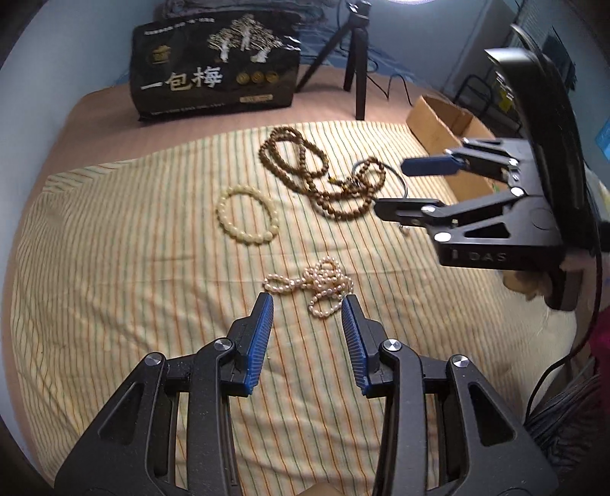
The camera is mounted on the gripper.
> Camera-to-cloth at (x=114, y=267) range? In inches, please.
Its depth is about 5.9 in.
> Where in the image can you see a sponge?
I can't tell, because I don't see any sponge.
> What is the depth value of the box at (x=446, y=133)? In inches, please.
9.8 in from the camera.
